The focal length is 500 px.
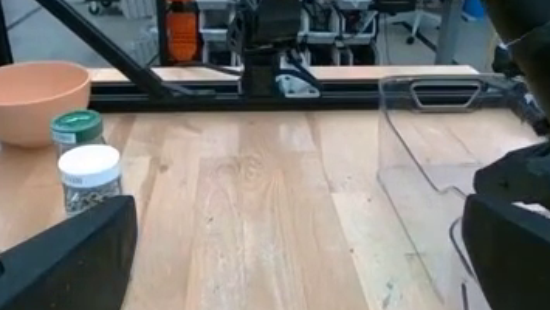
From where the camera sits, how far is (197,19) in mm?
2451

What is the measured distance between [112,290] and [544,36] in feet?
0.968

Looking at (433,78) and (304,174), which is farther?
(433,78)

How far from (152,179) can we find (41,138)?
0.493 ft

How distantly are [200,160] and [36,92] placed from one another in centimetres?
24.3

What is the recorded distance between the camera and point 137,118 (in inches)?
26.94

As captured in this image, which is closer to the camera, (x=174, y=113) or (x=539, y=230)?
(x=539, y=230)

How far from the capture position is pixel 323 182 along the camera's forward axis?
1.817 ft

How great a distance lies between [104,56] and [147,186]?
231mm

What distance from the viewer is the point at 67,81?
62.9cm

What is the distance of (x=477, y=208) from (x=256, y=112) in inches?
24.18

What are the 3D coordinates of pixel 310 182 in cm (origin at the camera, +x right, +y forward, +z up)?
(3.8, 55.3, -2.9)

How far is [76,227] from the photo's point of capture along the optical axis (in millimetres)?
86

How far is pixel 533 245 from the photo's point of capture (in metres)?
0.086

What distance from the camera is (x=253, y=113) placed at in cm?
70.6

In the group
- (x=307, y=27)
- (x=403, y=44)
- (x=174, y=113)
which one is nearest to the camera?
(x=174, y=113)

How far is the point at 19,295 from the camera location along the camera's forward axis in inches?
2.49

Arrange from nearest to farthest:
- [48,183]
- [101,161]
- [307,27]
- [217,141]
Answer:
[101,161] → [48,183] → [217,141] → [307,27]

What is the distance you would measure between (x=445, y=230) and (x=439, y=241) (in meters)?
0.019

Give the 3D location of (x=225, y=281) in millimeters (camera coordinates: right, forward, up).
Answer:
(-41, 415, -103)

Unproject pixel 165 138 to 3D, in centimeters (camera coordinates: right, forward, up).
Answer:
(-14.1, 63.1, 2.1)

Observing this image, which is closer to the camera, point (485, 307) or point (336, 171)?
point (485, 307)

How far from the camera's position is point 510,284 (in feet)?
0.306
